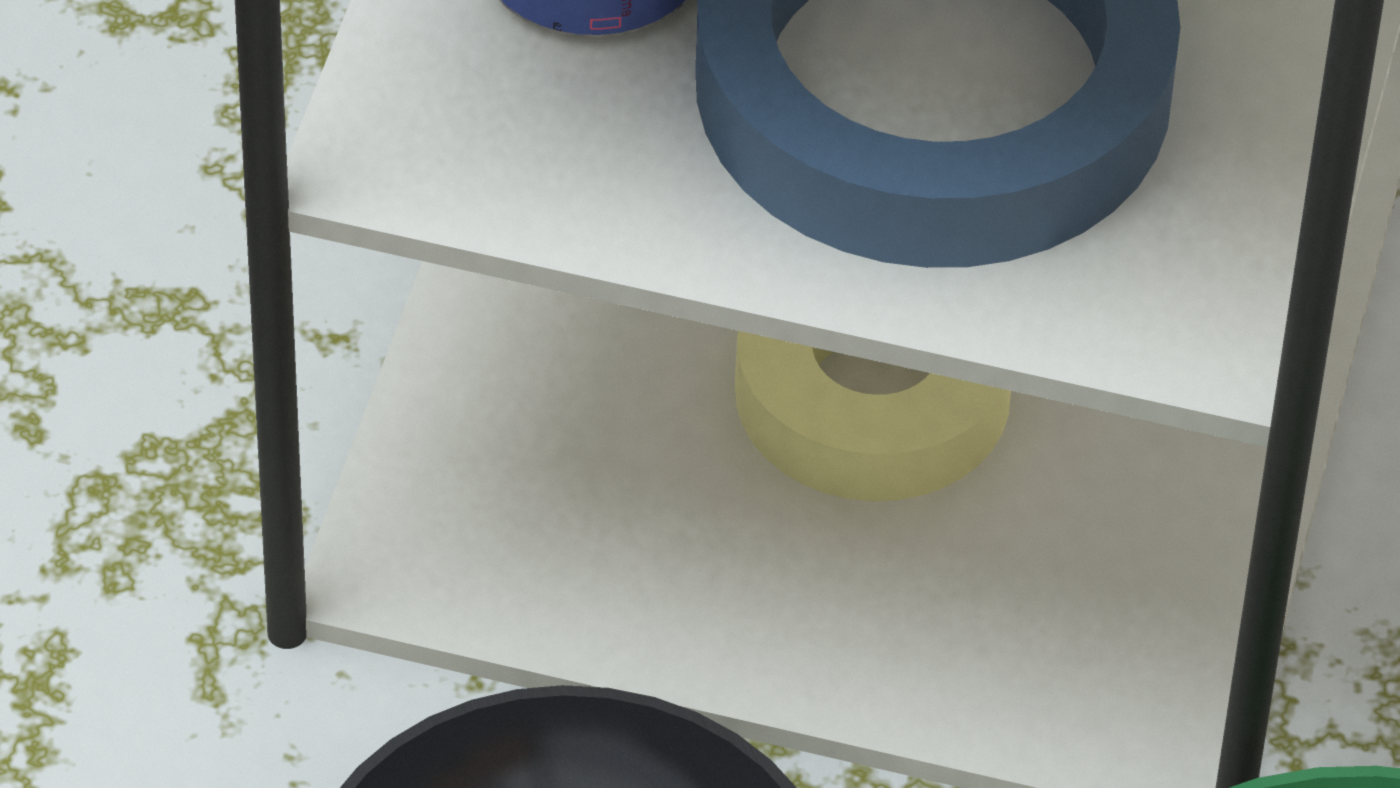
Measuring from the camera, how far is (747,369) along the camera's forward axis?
1.561m

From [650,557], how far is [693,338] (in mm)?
70

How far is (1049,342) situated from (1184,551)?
172 millimetres

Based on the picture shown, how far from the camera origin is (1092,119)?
1.403 meters

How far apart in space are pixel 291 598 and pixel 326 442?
0.067m

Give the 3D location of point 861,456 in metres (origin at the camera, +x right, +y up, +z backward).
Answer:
(0.040, -0.015, -1.547)

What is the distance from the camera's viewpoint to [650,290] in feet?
4.596

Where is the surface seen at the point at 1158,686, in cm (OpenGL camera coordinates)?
(11.1, -7.1, -152.7)

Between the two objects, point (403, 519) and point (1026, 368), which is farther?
point (403, 519)

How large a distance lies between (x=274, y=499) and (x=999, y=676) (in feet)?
0.599

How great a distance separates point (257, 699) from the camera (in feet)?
5.010

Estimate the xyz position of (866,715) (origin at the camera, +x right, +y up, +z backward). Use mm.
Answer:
(40, -78, -1520)

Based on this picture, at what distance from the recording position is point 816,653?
1.531 m

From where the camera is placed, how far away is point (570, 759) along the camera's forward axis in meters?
1.495

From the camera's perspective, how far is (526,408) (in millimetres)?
1576

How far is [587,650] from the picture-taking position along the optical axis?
1530mm

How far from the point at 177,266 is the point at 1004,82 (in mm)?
268

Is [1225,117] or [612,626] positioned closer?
[1225,117]

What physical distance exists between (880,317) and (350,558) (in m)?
0.202

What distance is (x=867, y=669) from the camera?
152.8 cm
